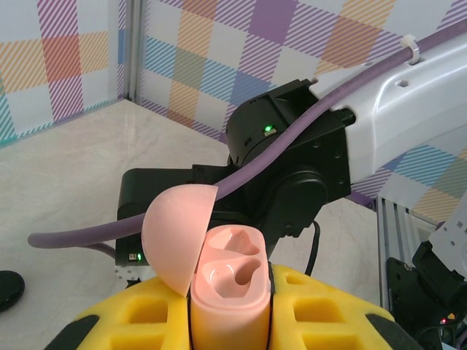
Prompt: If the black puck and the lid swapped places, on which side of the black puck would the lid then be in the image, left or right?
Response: Left.

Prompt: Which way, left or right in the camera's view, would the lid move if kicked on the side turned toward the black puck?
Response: Right.

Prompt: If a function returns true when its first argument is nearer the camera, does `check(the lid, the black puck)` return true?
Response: Yes.

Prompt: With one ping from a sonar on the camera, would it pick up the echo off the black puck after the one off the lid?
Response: Yes.

